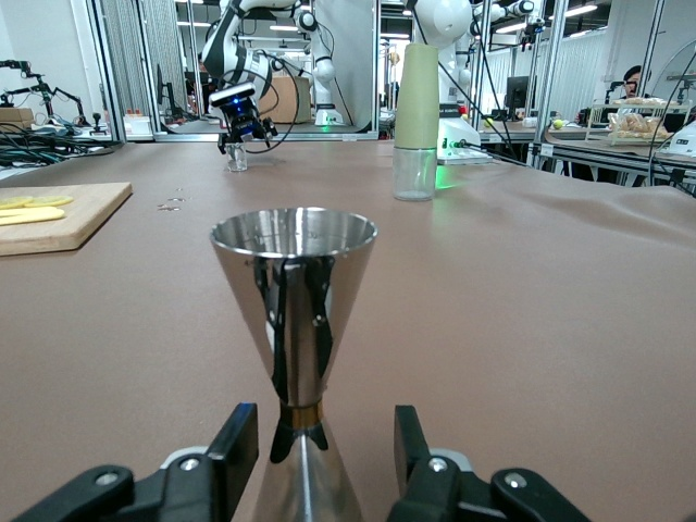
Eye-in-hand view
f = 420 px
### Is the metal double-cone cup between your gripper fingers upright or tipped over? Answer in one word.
Upright

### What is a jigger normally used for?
A jigger is normally used for measuring liquids when mixing drinks.

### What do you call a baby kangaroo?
A joey

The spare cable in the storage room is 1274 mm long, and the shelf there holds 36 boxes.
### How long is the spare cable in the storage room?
The spare cable is 1274 mm long.

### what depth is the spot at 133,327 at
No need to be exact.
29 cm

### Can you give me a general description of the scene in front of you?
You are at a table with a smooth brownish covering, with a shiny metal jigger standing between your black gripper fingers. A wooden board with yellow slices on it is to the left, and a clear container with a pale green upper part stands further back. Behind the table are robot arms, metal frames and other workbenches.

